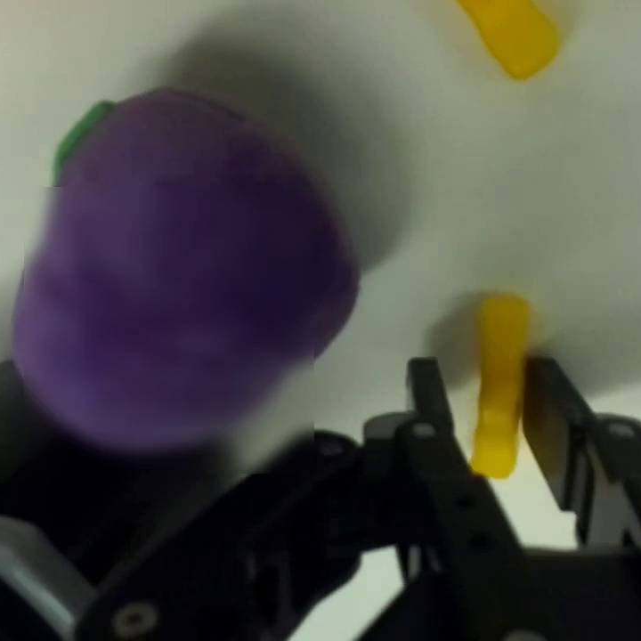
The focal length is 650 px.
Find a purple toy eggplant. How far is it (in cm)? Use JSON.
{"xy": [192, 274], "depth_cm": 12.0}
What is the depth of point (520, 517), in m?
0.201
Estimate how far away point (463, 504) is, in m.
0.097
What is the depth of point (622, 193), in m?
0.148
